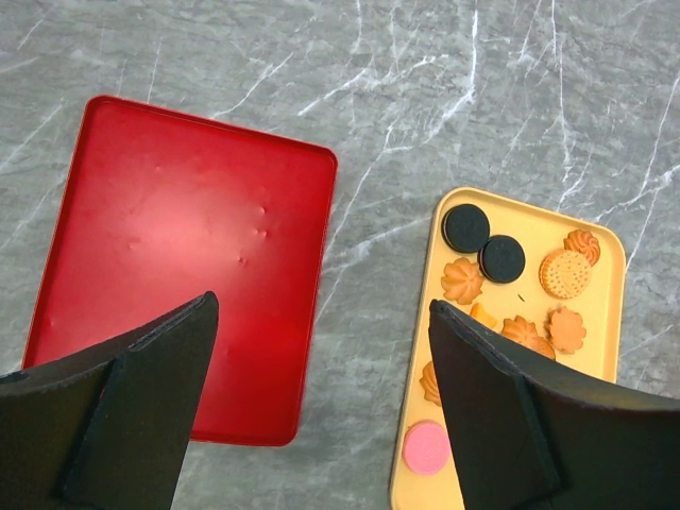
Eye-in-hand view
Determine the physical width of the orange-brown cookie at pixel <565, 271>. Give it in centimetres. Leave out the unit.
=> 5.1
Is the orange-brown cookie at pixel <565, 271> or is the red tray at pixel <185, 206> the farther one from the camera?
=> orange-brown cookie
